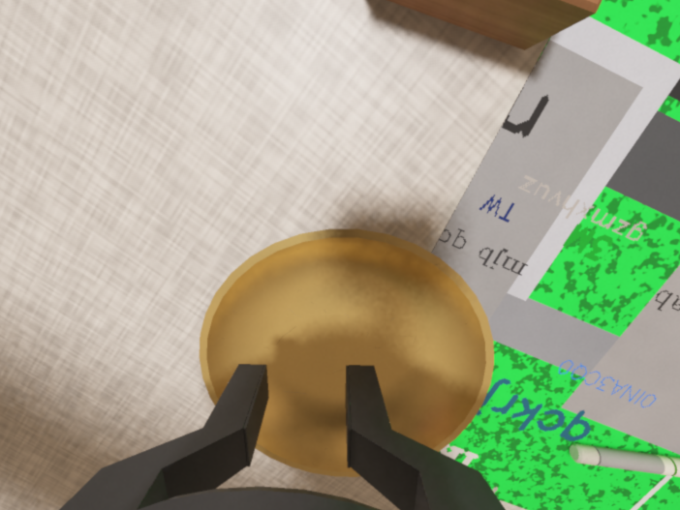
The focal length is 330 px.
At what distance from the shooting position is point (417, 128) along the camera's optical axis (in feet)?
0.41

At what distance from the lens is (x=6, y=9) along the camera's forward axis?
11.8 cm

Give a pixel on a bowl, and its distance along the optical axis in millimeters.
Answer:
(340,324), 149 millimeters

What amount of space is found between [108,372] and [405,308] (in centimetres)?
15.1

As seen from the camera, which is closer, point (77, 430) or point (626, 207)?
point (626, 207)

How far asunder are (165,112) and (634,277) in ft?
0.66

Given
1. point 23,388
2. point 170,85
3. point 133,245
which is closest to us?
point 170,85

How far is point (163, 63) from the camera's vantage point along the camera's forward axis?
12.2 centimetres

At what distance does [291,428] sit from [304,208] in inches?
3.99

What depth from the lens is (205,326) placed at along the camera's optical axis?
126mm

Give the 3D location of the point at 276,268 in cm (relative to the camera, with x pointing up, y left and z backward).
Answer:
(-0.5, 2.5, -13.1)

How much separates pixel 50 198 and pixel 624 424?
285mm

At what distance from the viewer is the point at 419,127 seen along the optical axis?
12.6 cm

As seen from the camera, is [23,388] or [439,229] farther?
[23,388]

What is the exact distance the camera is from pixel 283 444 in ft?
0.49

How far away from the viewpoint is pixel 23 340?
0.536ft

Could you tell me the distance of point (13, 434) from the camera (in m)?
0.18

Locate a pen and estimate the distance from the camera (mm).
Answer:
(628, 460), 165 mm

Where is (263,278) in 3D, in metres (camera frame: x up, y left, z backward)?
(-0.009, 0.030, -0.133)
